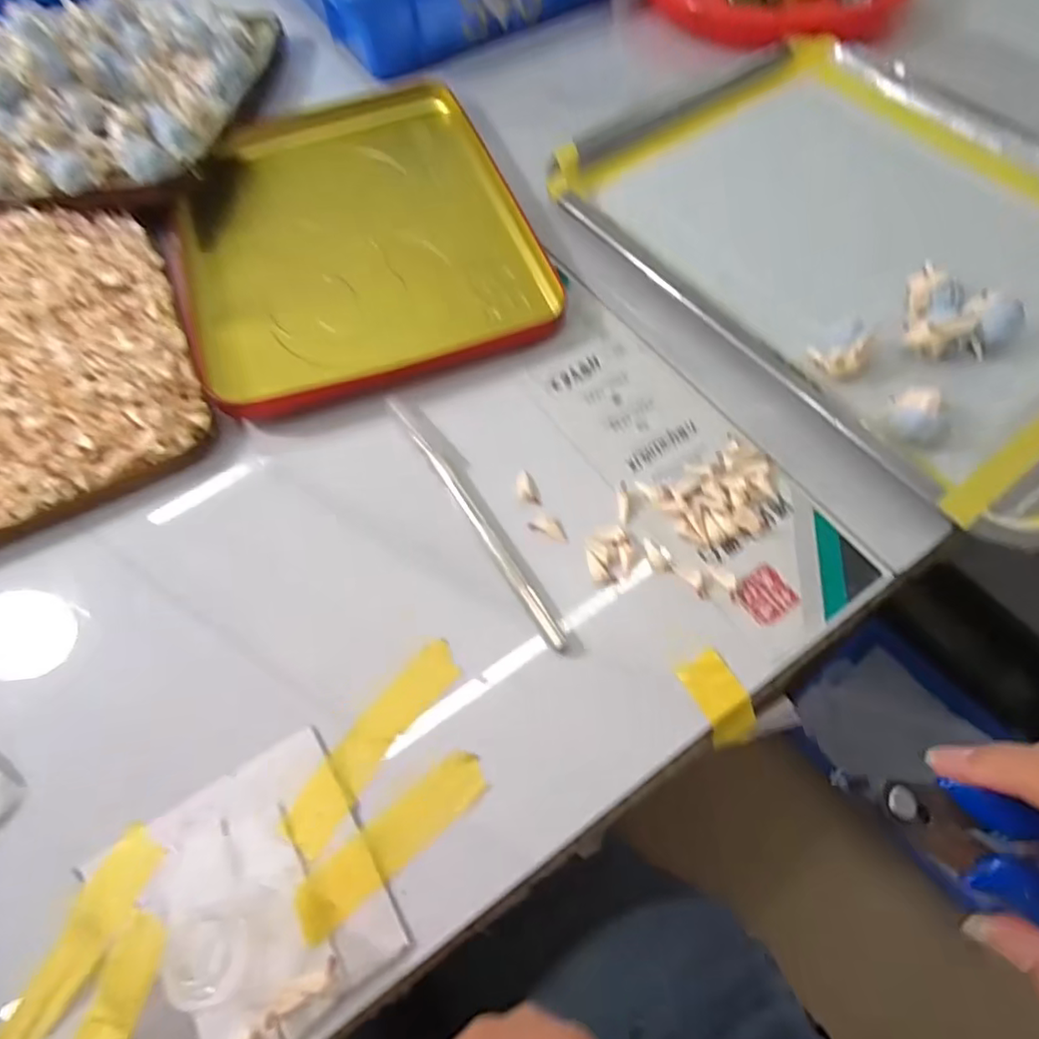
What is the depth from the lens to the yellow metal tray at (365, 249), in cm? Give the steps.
Edges: (176, 298), (516, 198)
Physical span across the view: about 22.5 cm
Span in the image = sqrt((516 - 176)^2 + (298 - 198)^2) = 354 px
Focal length: about 610 px
Depth = focal length * physical span / span in the image = 610 * 22.5 / 354 = 38.8 cm
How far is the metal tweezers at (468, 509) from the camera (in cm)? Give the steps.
Edges: (398, 398), (567, 649)
Physical span across the view: about 14.4 cm
Span in the image = sqrt((567 - 398)^2 + (649 - 398)^2) = 303 px
Depth = focal length * physical span / span in the image = 610 * 14.4 / 303 = 29.0 cm
